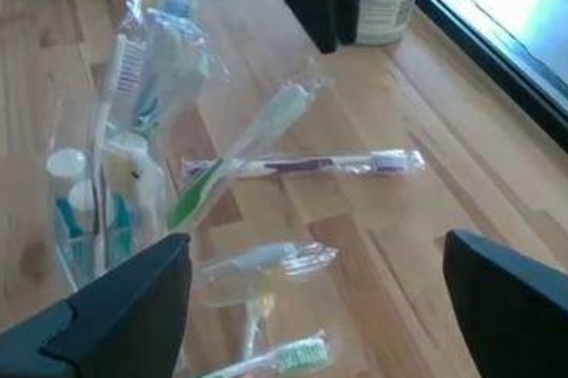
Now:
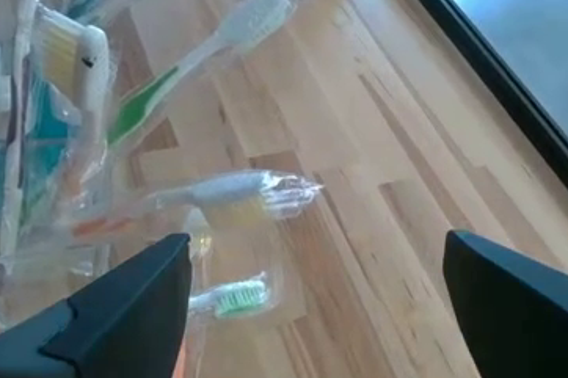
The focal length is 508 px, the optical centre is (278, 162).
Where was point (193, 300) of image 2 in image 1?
[259, 357]
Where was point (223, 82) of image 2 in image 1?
[280, 155]
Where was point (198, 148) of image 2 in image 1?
[259, 218]
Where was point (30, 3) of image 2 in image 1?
[102, 125]
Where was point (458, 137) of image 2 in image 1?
[514, 183]
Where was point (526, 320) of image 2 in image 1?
on the gripper
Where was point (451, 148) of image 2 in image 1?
[506, 194]
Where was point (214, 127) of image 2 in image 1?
[273, 198]
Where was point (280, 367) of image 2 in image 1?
out of view
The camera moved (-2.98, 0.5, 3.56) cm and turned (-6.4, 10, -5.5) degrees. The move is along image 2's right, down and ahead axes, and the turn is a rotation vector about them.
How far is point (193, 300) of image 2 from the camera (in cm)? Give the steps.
In image 1: (259, 357)
Lens distortion: small
Corrected for the turn = (259, 357) rotated by (6.4, -10, 5.5) degrees = (155, 291)
Parallax in x = 155 - 193 = -38 px
Pixels from centre = 155 - 278 = -123 px
Depth = (focal length * move right - pixels from centre * move ahead) / parallax = (508 * (-2.98) - (-123) * 3.56) / (-38) = (-1513.84 - (-437.88)) / (-38) = -1075.96 / (-38) = 28.3 cm
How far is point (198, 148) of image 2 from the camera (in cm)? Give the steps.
In image 1: (259, 218)
Lens distortion: small
Corrected for the turn = (259, 218) rotated by (6.4, -10, 5.5) degrees = (166, 155)
Parallax in x = 166 - 198 = -32 px
Pixels from centre = 166 - 278 = -112 px
Depth = (focal length * move right - pixels from centre * move ahead) / parallax = (508 * (-2.98) - (-112) * 3.56) / (-32) = (-1513.84 - (-398.72)) / (-32) = -1115.12 / (-32) = 34.8 cm
